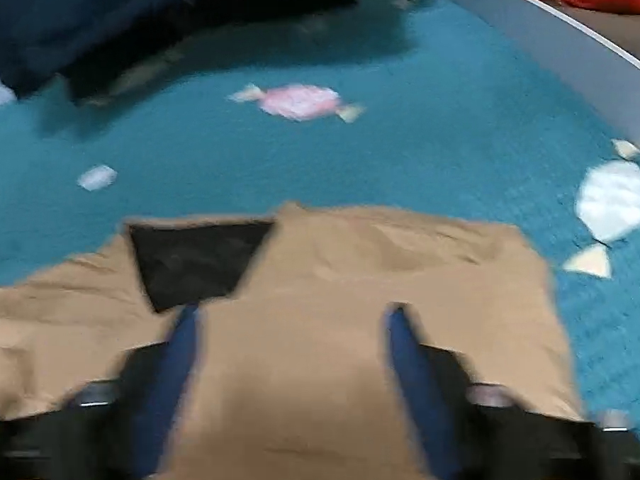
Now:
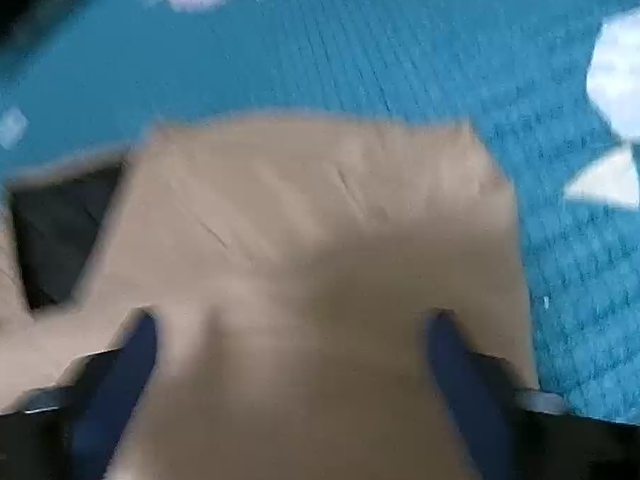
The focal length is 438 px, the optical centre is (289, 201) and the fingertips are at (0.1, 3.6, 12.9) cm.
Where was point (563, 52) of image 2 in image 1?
[563, 187]
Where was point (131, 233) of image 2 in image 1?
[265, 274]
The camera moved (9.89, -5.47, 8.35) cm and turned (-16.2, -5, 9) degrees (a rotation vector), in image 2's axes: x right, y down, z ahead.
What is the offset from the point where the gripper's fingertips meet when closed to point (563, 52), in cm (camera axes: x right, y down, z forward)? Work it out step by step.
Match in image 1: (563, 187)
Lens distortion: too large to triangulate
Estimated depth: about 19.4 cm
Right of the camera: about 14.9 cm
Down from the camera: about -8.1 cm
Offset = (right, down, depth) - fingertips = (14.9, -8.1, 19.4) - (0.1, 3.6, 12.9) = (14.8, -11.7, 6.5) cm
Between the fingers? no
